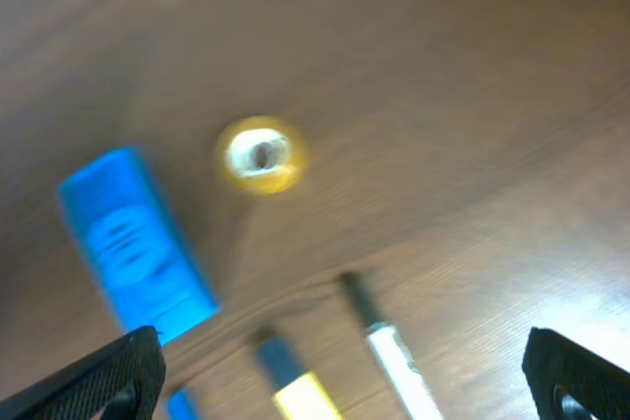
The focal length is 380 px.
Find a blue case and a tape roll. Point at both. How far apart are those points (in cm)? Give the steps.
Blue case: at (119, 220), depth ≈ 27.1 cm
Tape roll: at (262, 160), depth ≈ 29.6 cm
Offset across the image ≈ 10.8 cm
Depth offset = 29.6 - 27.1 = 2.5 cm
Total distance = √(offset across the image² + depth offset²) = √(10.8² + 2.5²) = 11.1 cm
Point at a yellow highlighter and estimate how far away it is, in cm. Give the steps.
Position in the image: (301, 400)
Edge pixels: (275, 392), (307, 371)
Apparent span = √((307 - 275)² + (392 - 371)²) = 38 px
Physical span ≈ 2.6 cm
Depth = focal length · physical span / apparent span = 380 · 2.6 / 38 = 26.0 cm
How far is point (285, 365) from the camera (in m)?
0.260
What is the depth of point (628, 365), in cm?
25.7
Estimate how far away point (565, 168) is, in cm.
27.6
